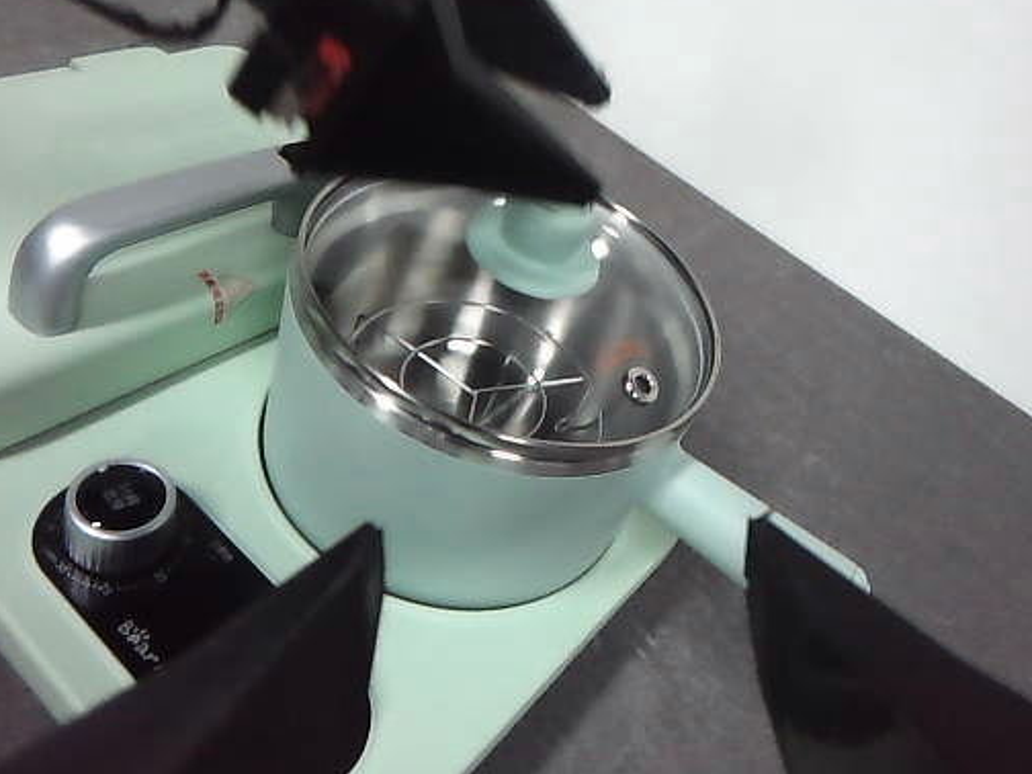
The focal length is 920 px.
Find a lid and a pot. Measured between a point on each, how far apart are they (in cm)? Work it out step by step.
Lid: pixel (535, 338), depth ≈ 38.9 cm
Pot: pixel (490, 324), depth ≈ 38.9 cm
Offset across the image ≈ 2.0 cm
Depth offset = 38.9 - 38.9 = 0.0 cm
Straight-line distance = √(offset across the image² + depth offset²) = √(2.0² + 0.0²) = 2.0 cm
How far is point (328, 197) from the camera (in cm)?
33.1
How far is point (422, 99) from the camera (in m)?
0.25
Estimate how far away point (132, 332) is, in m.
0.34
